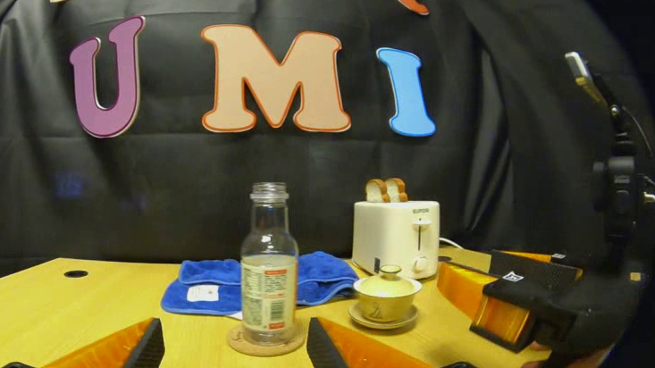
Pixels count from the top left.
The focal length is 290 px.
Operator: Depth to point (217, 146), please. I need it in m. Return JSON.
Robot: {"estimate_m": 0.576}
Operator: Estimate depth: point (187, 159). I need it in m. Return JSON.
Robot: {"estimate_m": 0.556}
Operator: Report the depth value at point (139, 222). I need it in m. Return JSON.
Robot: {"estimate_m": 0.536}
